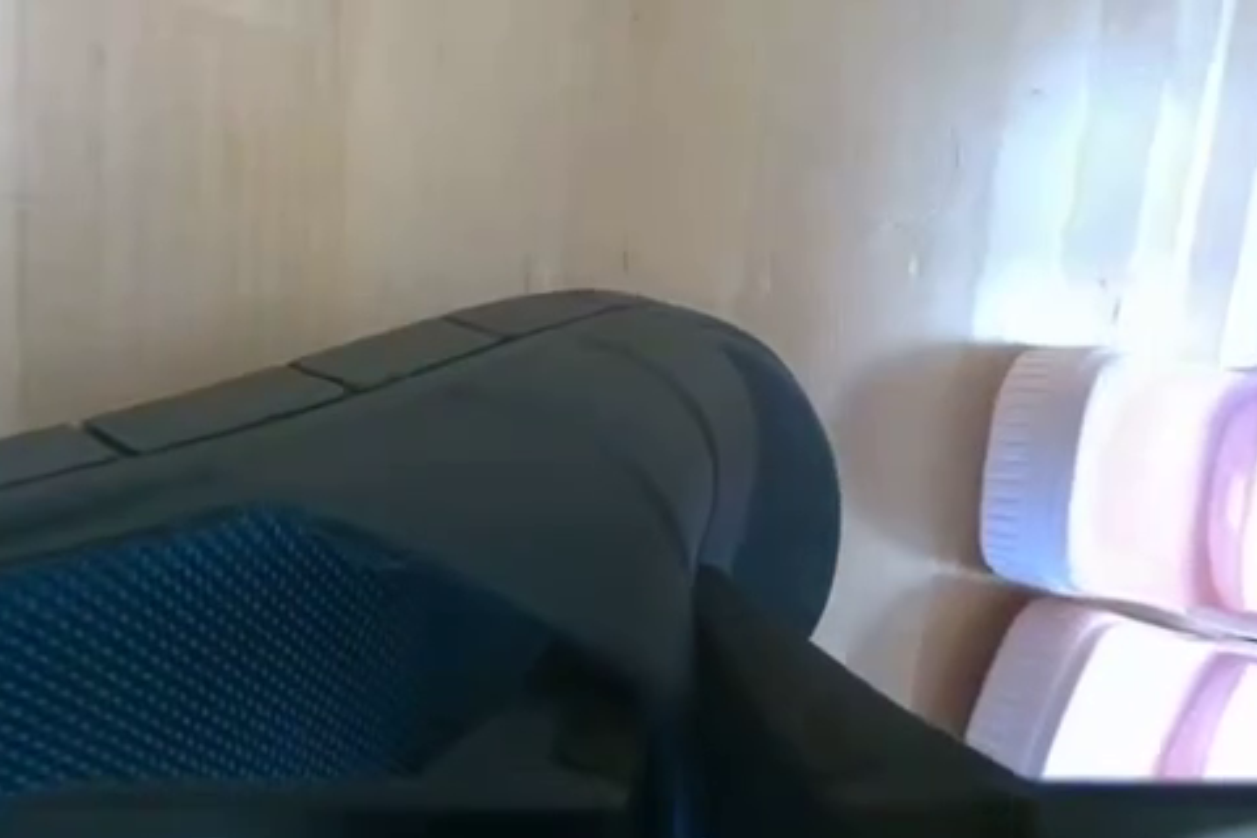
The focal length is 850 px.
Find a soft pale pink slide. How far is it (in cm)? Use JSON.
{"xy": [1166, 506], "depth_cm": 26.1}
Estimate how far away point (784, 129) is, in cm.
20.3
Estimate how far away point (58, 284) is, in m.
0.124
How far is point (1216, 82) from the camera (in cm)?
32.4
